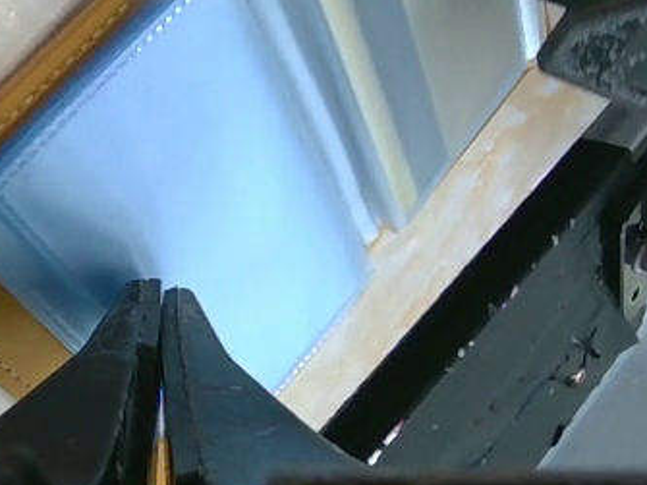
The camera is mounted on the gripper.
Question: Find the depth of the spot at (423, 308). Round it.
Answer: 10 inches

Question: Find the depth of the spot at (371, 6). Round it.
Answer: 7 inches

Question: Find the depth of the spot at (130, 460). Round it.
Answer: 3 inches

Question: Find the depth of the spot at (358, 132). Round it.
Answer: 7 inches

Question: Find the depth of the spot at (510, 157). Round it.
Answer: 10 inches

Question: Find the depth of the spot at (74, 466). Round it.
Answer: 3 inches

